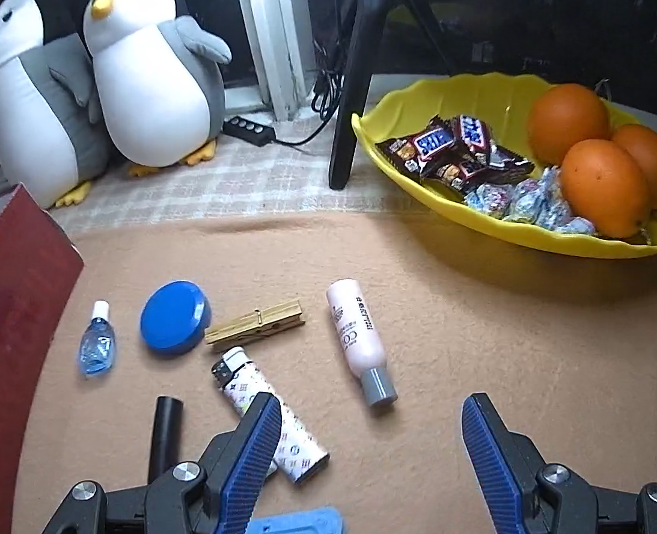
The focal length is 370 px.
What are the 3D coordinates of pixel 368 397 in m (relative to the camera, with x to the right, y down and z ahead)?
(0.019, 0.065, 0.176)

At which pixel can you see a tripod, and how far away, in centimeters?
[351,83], 24.6 centimeters

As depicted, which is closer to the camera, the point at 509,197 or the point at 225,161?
the point at 509,197

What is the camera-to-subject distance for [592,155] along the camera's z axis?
0.642ft

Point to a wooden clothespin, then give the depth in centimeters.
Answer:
(255, 322), 21.1 centimeters

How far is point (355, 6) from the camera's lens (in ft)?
0.79

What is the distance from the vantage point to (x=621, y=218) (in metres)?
0.19

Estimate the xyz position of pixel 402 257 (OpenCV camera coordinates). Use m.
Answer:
(0.048, -0.007, 0.239)

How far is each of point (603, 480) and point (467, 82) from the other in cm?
32.6

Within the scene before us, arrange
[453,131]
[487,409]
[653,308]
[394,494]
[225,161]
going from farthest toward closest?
[225,161] → [453,131] → [653,308] → [394,494] → [487,409]

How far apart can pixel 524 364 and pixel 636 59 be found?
40.3 cm

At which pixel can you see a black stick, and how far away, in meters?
(165, 427), 0.176 meters

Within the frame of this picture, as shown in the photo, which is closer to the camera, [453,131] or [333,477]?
[333,477]

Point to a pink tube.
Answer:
(357, 331)

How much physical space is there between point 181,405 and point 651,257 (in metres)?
0.35

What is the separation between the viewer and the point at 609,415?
0.15 m

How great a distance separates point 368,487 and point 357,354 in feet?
0.22

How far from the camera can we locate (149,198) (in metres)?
0.33

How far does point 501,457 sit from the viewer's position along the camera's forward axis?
73mm

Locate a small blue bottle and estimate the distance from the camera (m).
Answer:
(95,346), 0.217 m

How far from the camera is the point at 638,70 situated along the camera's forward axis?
279 mm

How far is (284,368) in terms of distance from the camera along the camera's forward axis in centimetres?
20.3

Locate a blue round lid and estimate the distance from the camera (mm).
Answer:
(174, 316), 222 mm
